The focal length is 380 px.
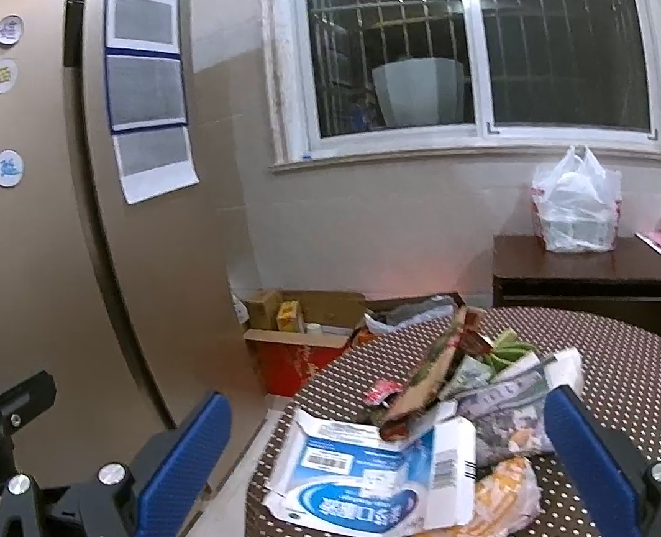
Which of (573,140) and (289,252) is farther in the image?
(289,252)

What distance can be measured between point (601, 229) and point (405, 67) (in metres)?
0.975

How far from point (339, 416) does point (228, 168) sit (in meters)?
1.419

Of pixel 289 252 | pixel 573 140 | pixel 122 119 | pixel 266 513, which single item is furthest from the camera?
pixel 289 252

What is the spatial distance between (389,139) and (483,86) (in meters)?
0.424

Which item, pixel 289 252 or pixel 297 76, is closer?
pixel 297 76

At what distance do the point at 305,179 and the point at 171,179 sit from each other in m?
0.596

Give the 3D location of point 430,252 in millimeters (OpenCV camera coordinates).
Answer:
(367, -62, 1381)

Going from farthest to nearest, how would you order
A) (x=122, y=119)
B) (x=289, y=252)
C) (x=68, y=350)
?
(x=289, y=252) → (x=122, y=119) → (x=68, y=350)

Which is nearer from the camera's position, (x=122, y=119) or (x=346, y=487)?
(x=346, y=487)

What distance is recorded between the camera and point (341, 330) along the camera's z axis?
1.593 m

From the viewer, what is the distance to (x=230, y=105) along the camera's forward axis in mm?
1511

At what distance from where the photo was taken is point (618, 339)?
0.429 metres

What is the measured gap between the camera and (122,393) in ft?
2.768

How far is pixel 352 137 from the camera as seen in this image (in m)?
1.506

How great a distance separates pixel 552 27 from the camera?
101.4cm

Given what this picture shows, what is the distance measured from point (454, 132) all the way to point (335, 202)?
0.529 metres

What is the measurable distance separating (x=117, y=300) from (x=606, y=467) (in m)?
1.028

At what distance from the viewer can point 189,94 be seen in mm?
1069

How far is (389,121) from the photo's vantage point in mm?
1481

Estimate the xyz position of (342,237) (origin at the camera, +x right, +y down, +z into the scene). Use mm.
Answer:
(47, -124, 1509)

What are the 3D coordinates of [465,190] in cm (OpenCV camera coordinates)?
(46.4, -27.6, 125.6)

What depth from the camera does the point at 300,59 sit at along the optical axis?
143.0 cm
